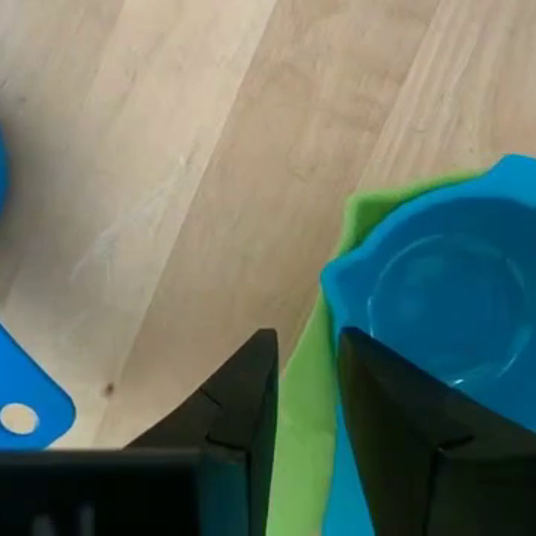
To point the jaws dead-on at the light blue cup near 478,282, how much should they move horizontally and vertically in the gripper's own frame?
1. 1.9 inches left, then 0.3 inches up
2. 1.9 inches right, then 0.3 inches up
2
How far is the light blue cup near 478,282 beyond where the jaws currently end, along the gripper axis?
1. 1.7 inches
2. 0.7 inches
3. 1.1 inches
3
